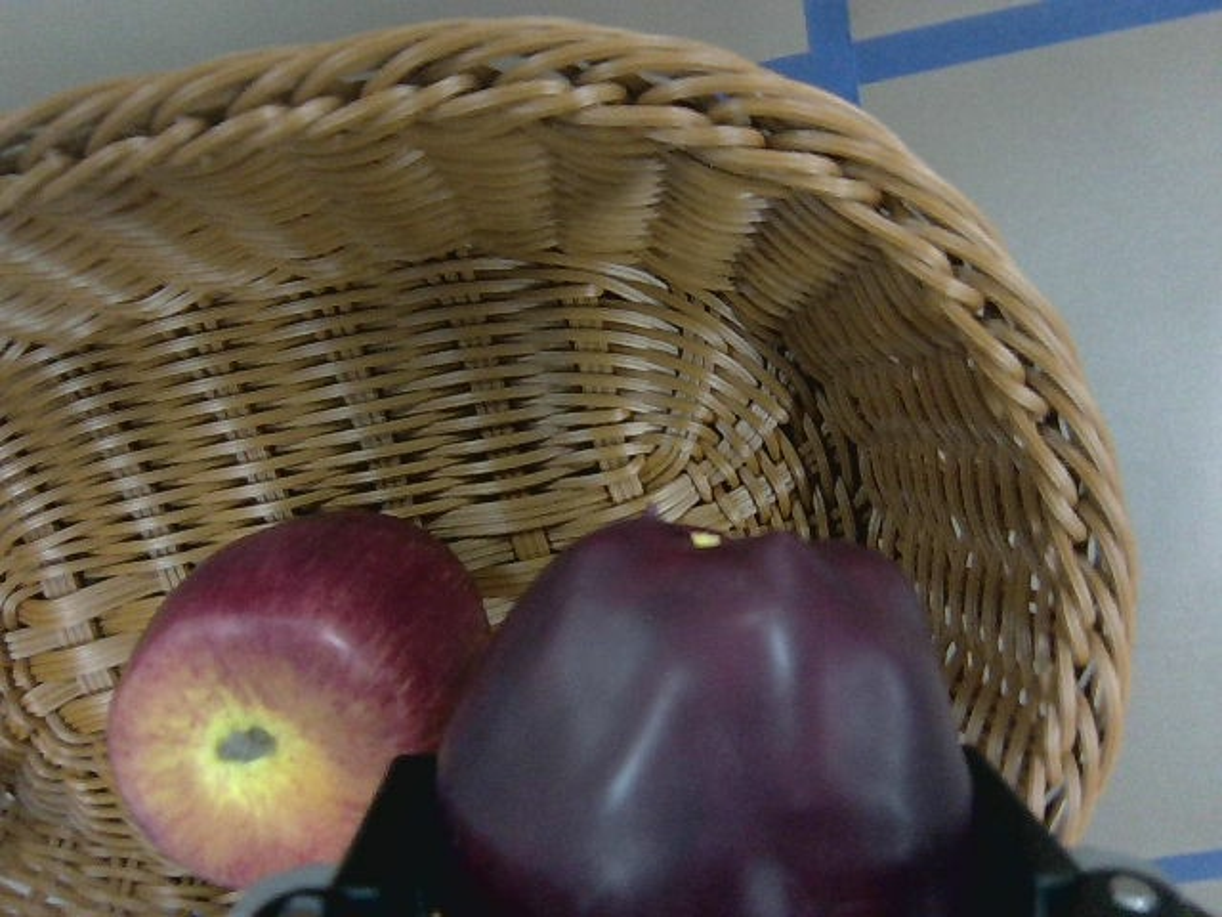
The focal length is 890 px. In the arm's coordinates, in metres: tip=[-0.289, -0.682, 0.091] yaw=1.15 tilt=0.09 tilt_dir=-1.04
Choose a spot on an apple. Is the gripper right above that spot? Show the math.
Apple: at (312, 654)
Where the gripper would land: (675, 625)
Offset right in the picture ≈ -0.068 m
Offset up in the picture ≈ 0.021 m (as if seen from straight overhead; perspective puts the point's pixel below the landing spot)
Picture right, in the arm's axes = (cos(yaw), sin(yaw)) = (cos(1.15), sin(1.15)) = (0.408, 0.913)
Picture up, in the arm's axes = (-sin(yaw), cos(yaw)) = (-0.913, 0.408)
Move = offset right · picture right + offset up · picture up = -0.068 · (0.408, 0.913) + 0.021 · (-0.913, 0.408) = (-0.047, -0.054) m
Goal = tip + move = (-0.289, -0.682) + (-0.047, -0.054) = (-0.336, -0.736) m
Distance to move = √((-0.047)² + (-0.054)²) = 0.072 m
Lined up (within 0.02 m)? 0.072 ≥ 0.02, so no
